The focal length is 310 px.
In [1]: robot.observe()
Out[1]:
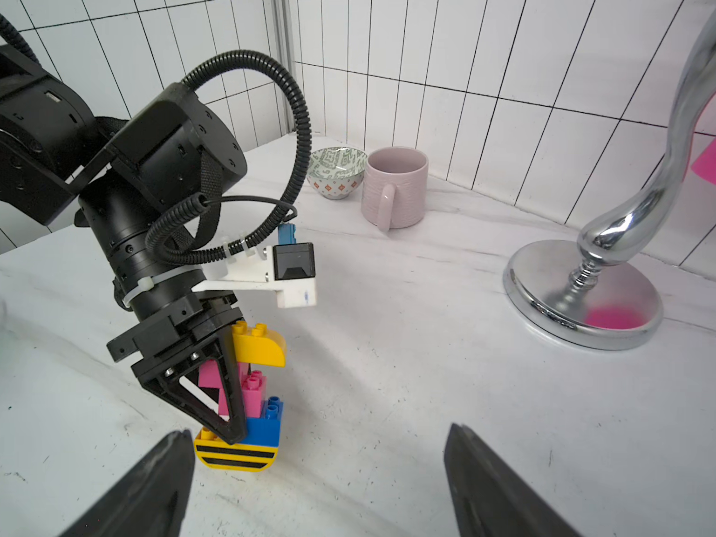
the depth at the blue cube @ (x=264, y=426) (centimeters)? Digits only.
23.5
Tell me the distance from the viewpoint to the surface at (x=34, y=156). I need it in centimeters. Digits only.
16.7
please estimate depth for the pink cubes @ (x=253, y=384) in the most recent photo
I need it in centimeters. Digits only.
23.2
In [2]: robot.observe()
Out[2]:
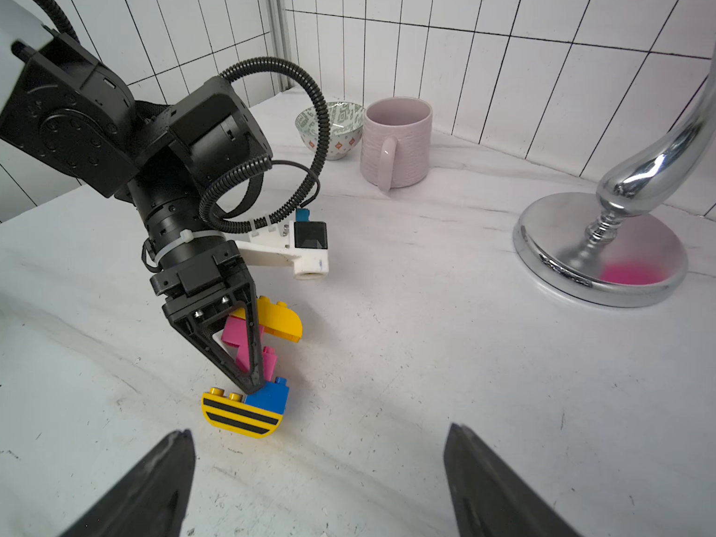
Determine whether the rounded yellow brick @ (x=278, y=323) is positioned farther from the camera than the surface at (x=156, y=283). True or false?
True
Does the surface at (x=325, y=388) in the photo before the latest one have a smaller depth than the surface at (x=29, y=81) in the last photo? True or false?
False
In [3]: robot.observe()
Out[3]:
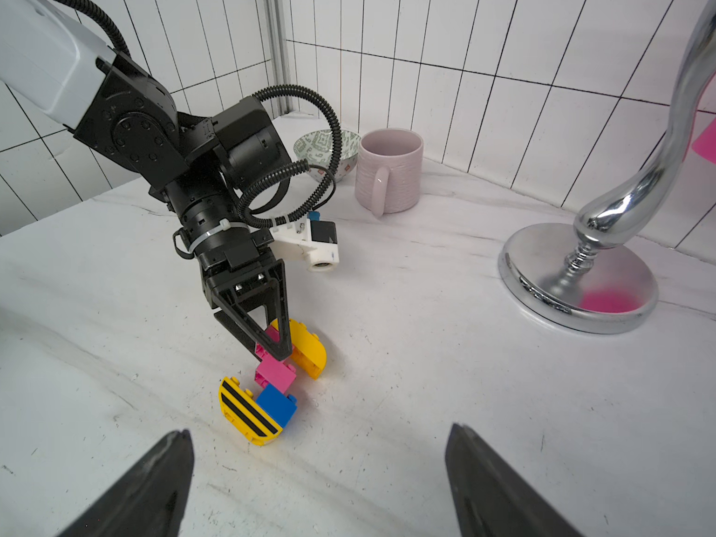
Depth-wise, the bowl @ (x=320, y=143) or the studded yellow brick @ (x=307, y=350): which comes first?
studded yellow brick
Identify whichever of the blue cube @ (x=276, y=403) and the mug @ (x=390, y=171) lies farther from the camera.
mug
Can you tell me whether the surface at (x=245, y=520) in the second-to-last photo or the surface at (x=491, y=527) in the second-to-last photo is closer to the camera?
surface at (x=491, y=527) in the second-to-last photo
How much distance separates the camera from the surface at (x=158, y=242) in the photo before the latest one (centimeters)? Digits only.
23.9
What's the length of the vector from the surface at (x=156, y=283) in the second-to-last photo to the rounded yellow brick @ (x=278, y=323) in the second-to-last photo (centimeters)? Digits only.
9.8
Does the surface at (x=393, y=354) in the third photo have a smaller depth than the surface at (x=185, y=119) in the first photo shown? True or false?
False
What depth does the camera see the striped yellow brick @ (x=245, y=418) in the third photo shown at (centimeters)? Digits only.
24.9
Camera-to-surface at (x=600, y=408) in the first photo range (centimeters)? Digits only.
31.9
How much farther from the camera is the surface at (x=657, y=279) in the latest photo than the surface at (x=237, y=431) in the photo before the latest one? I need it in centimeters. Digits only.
17.8
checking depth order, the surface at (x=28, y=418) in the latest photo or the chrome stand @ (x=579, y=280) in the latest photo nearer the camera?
surface at (x=28, y=418) in the latest photo
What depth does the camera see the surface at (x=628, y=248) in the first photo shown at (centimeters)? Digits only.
34.4
